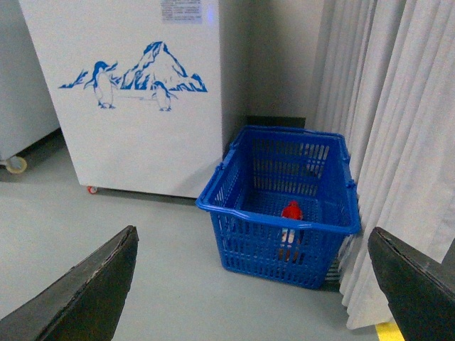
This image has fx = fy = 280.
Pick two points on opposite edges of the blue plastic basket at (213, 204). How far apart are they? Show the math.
Actual span ≈ 34.5 cm
Opposite edges: (206, 184), (360, 219)
Apparent span = √((360 − 206)² + (219 − 184)²) = 158 px
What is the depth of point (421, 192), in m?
0.407
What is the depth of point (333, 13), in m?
1.009
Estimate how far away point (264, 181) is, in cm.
101.2
